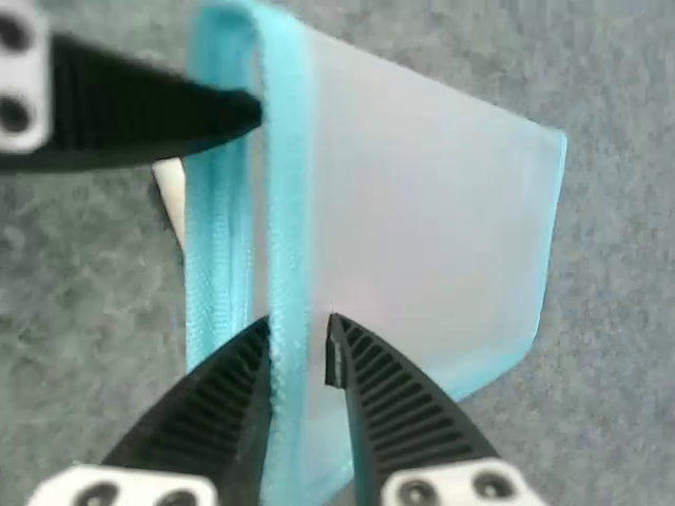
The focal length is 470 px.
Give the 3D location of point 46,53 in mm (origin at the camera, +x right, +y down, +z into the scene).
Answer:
(-57, -38, 91)

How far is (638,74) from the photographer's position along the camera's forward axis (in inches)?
12.79

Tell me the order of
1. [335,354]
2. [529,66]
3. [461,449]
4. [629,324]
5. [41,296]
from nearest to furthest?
1. [461,449]
2. [335,354]
3. [41,296]
4. [529,66]
5. [629,324]

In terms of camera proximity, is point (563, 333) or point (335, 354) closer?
point (335, 354)

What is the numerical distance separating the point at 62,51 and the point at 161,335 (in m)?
0.14

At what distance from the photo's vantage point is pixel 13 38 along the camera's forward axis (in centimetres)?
8.5

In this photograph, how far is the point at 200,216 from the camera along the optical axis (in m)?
0.14

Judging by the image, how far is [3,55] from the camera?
0.08 metres

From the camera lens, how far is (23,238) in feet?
0.63

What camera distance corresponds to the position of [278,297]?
12.9cm

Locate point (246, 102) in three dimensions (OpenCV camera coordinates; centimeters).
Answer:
(-2.8, -4.2, 13.2)

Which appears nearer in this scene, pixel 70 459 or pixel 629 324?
pixel 70 459

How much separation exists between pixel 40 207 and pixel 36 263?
2.3cm

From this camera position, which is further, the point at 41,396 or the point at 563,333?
the point at 563,333

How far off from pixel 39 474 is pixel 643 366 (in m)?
0.37

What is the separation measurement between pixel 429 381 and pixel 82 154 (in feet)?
0.29

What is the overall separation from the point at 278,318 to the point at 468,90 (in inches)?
7.86

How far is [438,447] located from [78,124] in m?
0.10

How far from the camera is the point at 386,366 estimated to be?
11.3 centimetres

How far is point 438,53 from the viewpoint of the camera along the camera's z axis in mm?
259

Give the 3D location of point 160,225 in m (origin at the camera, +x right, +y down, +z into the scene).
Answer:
(-0.082, -0.012, 0.210)

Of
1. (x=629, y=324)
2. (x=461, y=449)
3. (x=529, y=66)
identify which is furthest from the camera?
(x=629, y=324)

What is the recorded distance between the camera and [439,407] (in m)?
0.10
